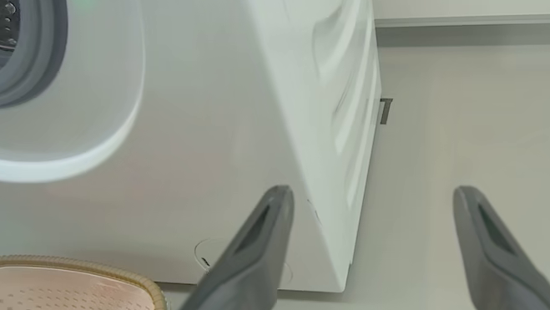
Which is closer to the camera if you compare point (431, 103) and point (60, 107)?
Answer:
point (60, 107)
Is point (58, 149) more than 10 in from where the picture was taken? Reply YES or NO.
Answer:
YES
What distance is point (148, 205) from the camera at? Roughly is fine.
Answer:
17 in
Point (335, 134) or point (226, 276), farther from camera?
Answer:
point (335, 134)
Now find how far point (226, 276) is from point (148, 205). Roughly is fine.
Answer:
14 in
